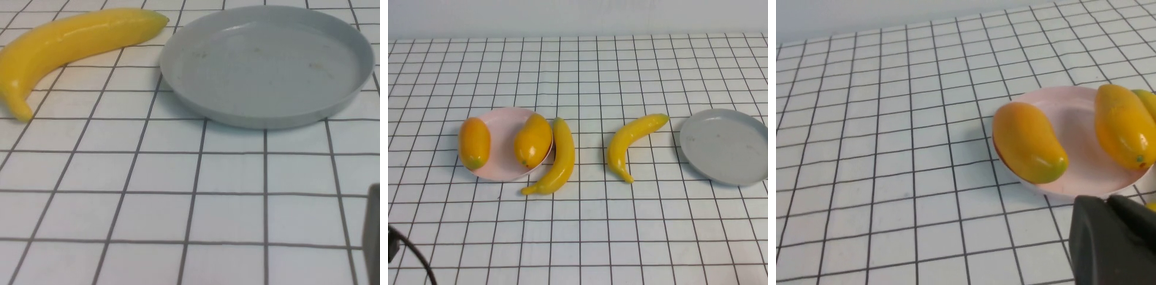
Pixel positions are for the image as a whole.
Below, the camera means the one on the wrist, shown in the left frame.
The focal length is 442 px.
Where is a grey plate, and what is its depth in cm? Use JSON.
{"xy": [266, 60], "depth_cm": 42.8}
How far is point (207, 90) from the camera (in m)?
0.39
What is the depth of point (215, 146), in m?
0.34
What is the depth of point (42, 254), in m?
0.28
